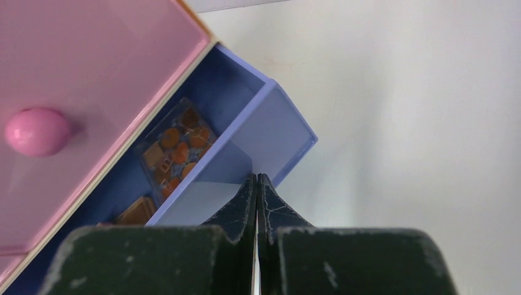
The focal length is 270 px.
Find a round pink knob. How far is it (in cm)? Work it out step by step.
Pixel: (37, 134)
Edge pixels: (37, 108), (37, 156)
Apparent size = 156 − 108 = 48 px
Actual size ≈ 2.6 cm
Depth = focal length × actual size ÷ apparent size = 270 × 2.6 ÷ 48 = 14.6 cm
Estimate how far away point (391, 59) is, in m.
0.254
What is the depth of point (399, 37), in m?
0.257
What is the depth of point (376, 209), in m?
0.223
